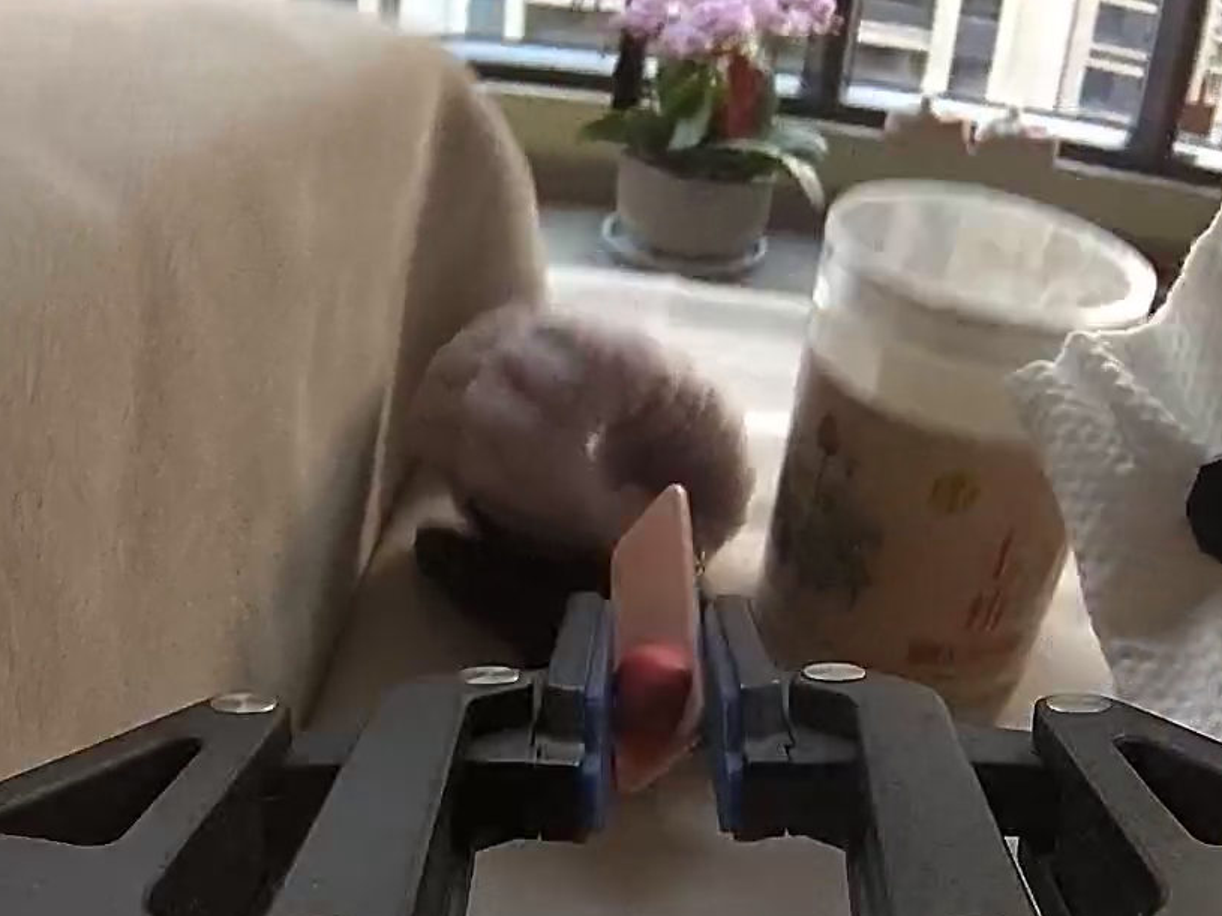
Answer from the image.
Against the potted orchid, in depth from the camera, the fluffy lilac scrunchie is closer.
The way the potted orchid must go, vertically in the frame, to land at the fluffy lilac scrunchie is down.
